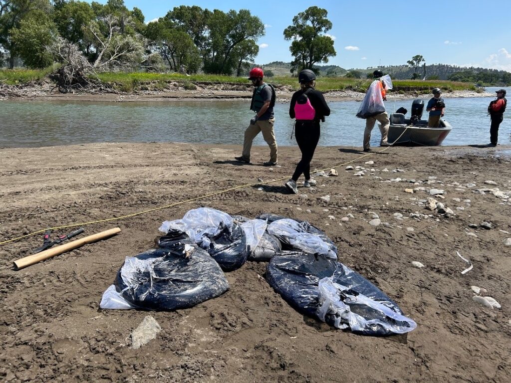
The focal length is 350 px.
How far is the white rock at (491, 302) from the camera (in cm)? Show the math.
Edge pixels: (486, 296), (499, 308)
Physical span ≈ 15.4 cm
Apparent span = √((499 - 486)² + (308 - 296)²) = 18 px
Depth = focal length × physical span / apparent span = 350 × 15.4 / 18 = 299.4 cm
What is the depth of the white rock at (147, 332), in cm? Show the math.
Edge pixels: (156, 320), (132, 348)
Physical span ≈ 25.9 cm
Apparent span = √((156 - 132)² + (348 - 320)²) = 37 px
Depth = focal length × physical span / apparent span = 350 × 25.9 / 37 = 245.0 cm
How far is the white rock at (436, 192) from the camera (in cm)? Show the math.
Edge pixels: (428, 192), (444, 192)
Physical span ≈ 26.5 cm
Apparent span = 444 - 428 = 16 px
Depth = focal length × physical span / apparent span = 350 × 26.5 / 16 = 579.7 cm
